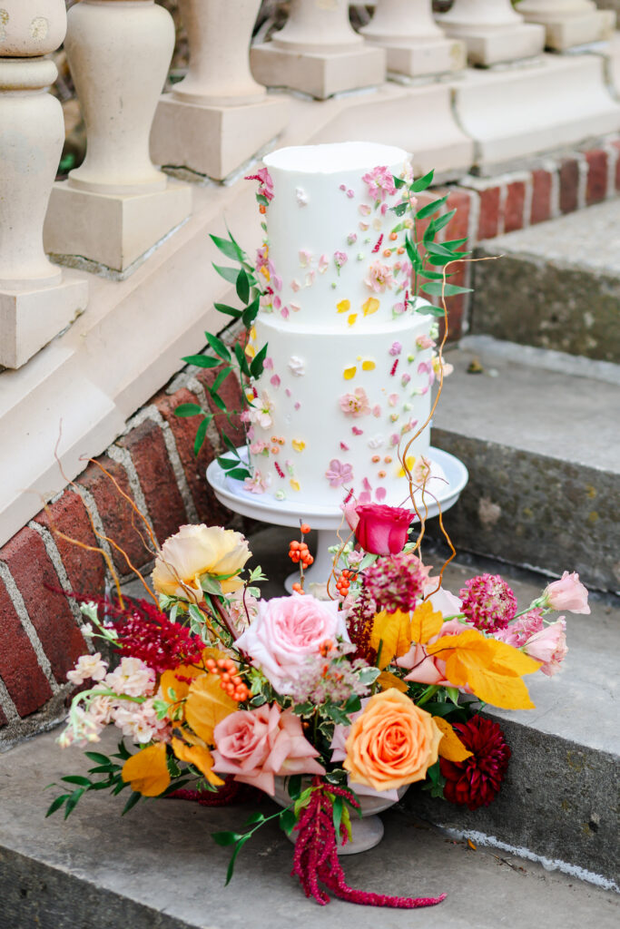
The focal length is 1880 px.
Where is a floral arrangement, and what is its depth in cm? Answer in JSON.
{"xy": [311, 688], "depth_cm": 144.6}
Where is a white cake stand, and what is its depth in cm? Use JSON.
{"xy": [323, 513], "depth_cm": 165.0}
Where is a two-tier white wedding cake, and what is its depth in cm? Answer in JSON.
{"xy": [338, 332], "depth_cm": 163.7}
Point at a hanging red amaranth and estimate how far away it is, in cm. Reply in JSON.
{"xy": [326, 855], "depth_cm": 147.6}
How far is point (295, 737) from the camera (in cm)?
146.6
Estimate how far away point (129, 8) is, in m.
1.734
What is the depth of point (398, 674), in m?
1.541
